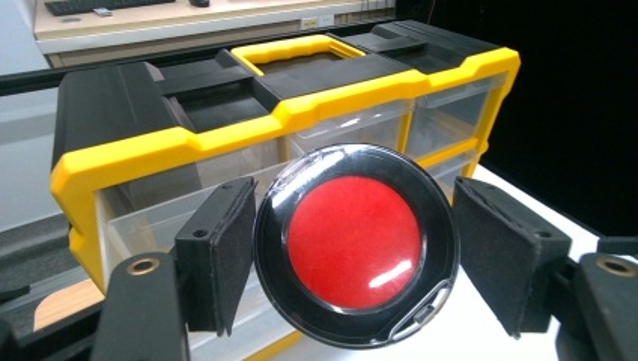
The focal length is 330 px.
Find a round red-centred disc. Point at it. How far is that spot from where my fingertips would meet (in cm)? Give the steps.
Where the fingertips would meet: at (347, 202), depth ≈ 11.4 cm
Round red-centred disc: at (355, 245), depth ≈ 8.3 cm
Forward = object depth - fingertip depth = 8.3 - 11.4 = -3.1 cm
Right of the fingertips ≈ 0.0 cm
Down from the fingertips ≈ 0.9 cm
Straight-line distance = sqrt(forward^2 + right^2 + down^2) = sqrt((-3.1)^2 + 0.0^2 + 0.9^2) = 3.2 cm
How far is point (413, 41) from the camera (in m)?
0.343
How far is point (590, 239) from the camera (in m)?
0.540
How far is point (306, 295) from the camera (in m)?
0.078
